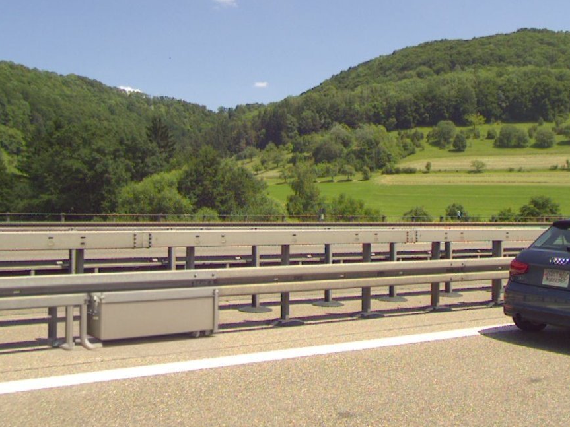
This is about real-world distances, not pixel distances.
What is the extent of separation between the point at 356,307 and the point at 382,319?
66 centimetres

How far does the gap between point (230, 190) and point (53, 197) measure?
24583 mm

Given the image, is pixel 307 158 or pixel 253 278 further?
pixel 307 158

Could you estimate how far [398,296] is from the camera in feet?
35.2

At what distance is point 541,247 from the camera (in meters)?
6.88

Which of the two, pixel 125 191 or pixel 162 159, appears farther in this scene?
pixel 162 159

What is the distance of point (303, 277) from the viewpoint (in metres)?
8.01

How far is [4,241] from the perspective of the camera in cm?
627

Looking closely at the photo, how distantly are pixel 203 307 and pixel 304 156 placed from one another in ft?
223

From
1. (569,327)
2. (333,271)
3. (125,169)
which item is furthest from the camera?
(125,169)

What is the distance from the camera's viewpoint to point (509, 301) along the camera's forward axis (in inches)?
274

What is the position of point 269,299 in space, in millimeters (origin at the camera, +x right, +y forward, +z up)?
(-251, 10126, -1276)

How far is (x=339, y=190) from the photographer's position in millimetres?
76837

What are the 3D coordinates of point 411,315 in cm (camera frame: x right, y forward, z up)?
(164, 863, -127)

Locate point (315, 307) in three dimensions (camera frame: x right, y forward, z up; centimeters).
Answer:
(41, 918, -127)

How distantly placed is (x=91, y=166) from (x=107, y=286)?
70.9 metres

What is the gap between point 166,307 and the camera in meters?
8.74

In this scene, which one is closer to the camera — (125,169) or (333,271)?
(333,271)

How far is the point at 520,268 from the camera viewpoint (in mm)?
7054

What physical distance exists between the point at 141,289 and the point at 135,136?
73356 mm

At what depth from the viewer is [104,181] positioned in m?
73.8

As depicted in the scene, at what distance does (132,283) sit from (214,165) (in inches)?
2422

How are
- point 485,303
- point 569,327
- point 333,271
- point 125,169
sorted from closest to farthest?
1. point 569,327
2. point 485,303
3. point 333,271
4. point 125,169
